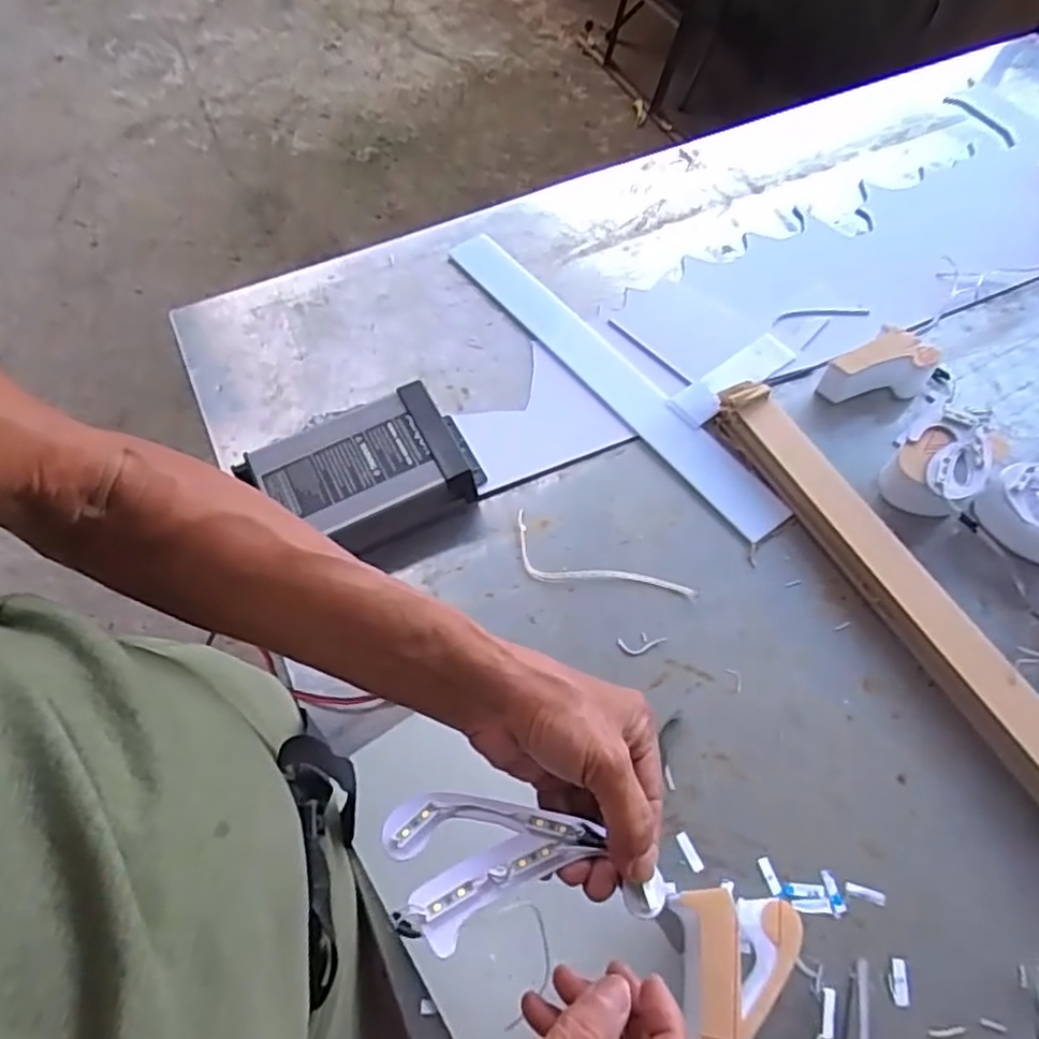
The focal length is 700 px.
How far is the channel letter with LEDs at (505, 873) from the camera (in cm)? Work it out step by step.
Opposite edges: (392, 924), (660, 873)
Actual size ≈ 13.3 cm
Apparent size = √((660 − 392)² + (924 − 873)²) = 273 px
Distance from the camera = focal length × actual size / apparent size = 700 × 13.3 / 273 = 34.1 cm
